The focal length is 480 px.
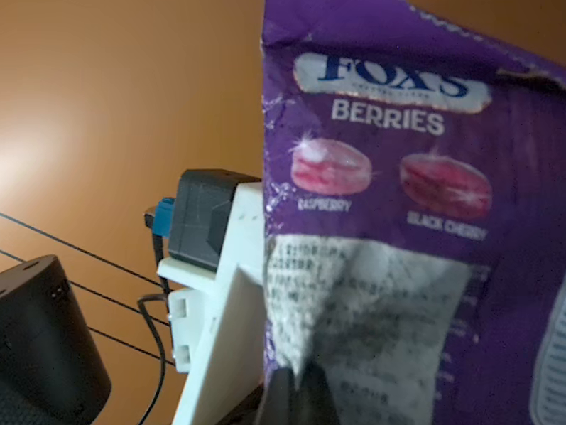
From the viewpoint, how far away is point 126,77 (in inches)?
18.04

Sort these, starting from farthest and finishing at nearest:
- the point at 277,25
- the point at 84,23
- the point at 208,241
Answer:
1. the point at 84,23
2. the point at 208,241
3. the point at 277,25

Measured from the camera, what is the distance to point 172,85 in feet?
1.517

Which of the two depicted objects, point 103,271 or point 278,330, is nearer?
point 278,330

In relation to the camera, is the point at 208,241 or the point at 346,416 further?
the point at 208,241

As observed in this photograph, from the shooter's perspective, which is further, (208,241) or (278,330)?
(208,241)

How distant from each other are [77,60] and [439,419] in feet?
1.488

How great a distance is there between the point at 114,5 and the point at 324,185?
415 millimetres

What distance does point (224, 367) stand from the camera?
16.8 cm

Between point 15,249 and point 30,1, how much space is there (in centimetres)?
23.8

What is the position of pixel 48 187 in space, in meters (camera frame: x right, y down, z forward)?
(-0.236, -0.028, 0.495)

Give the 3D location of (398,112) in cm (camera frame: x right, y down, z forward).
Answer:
(2.6, -2.1, 10.5)

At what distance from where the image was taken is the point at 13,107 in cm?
46.6

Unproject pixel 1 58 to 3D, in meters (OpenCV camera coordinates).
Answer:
(-0.270, -0.140, 0.449)

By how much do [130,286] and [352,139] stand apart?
476 millimetres

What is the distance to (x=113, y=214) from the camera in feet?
1.664

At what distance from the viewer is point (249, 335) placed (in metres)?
0.171

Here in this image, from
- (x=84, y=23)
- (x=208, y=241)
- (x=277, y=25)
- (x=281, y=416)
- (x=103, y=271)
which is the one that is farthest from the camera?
(x=103, y=271)

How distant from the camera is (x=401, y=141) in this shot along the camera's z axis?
0.338 feet

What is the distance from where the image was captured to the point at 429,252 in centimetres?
10.0

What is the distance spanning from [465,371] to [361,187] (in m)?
0.041

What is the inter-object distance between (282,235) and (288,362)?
0.022 metres

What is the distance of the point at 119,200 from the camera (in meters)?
0.502
